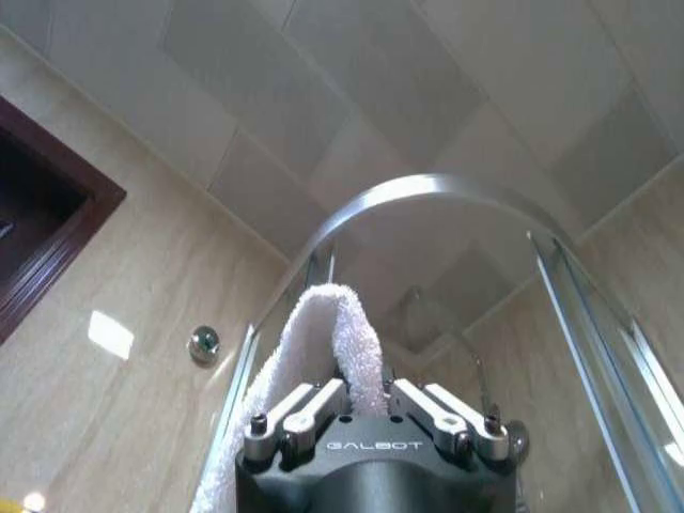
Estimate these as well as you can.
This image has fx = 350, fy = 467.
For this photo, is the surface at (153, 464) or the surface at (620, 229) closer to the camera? the surface at (153, 464)
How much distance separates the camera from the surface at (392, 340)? 159.5 cm
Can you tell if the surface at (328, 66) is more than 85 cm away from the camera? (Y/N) Y
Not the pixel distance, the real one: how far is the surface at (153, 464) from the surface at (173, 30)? 98.1 cm
